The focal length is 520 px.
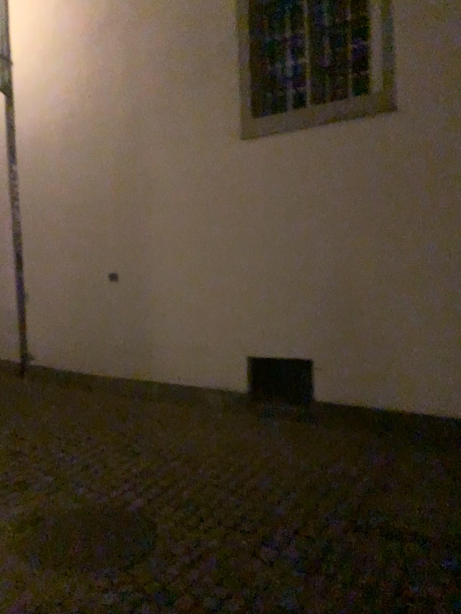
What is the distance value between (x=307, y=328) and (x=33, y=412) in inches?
108

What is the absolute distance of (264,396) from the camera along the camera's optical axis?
14.6ft

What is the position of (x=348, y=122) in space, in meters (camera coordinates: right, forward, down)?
(0.90, 3.94, -1.36)

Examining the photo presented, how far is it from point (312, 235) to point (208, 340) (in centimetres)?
135

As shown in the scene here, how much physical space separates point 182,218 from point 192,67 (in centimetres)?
134

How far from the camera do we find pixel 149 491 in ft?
10.9

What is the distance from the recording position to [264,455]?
3.77 m

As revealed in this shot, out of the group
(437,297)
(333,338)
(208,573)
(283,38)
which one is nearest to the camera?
(208,573)

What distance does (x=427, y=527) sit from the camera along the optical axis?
272cm

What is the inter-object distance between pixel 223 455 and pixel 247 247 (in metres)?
1.73

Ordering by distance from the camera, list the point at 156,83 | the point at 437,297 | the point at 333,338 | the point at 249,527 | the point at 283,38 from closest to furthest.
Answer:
the point at 249,527, the point at 437,297, the point at 333,338, the point at 283,38, the point at 156,83

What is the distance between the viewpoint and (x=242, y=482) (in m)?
3.40

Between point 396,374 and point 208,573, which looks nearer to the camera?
point 208,573

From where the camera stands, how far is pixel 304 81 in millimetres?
4301

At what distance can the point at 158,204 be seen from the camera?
493 cm

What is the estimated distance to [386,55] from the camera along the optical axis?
12.4 ft

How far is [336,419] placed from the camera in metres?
4.14

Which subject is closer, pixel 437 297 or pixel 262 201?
pixel 437 297

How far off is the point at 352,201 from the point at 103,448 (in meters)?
2.71

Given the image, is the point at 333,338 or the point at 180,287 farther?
the point at 180,287

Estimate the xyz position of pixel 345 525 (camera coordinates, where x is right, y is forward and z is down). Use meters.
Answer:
(0.63, 2.82, 1.23)

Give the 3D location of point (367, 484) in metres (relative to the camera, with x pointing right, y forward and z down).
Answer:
(0.86, 3.24, 1.15)

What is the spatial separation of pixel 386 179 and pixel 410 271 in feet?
2.26
